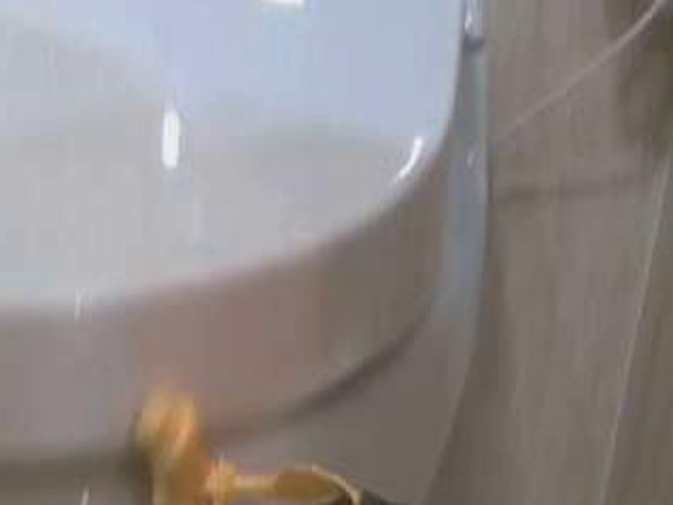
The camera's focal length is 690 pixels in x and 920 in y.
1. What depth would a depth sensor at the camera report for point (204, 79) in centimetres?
36.9 cm
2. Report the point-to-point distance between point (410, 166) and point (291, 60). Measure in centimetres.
11.6 cm
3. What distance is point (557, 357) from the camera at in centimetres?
87.4 cm
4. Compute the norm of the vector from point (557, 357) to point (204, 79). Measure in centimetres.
63.8 cm
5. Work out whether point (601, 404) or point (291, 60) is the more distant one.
Point (601, 404)
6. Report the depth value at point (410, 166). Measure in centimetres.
31.1 cm
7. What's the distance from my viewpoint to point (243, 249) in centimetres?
22.9 cm
